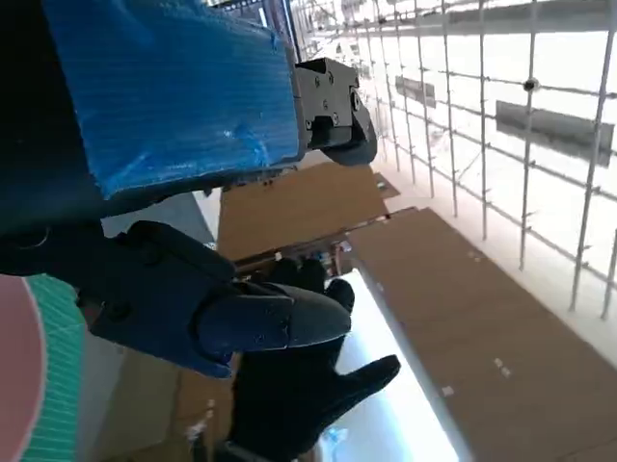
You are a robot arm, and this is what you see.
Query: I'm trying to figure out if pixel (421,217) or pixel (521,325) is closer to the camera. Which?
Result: Pixel (521,325)
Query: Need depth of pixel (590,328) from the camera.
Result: Roughly 2.21 m
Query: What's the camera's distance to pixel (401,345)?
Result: Roughly 2.20 m
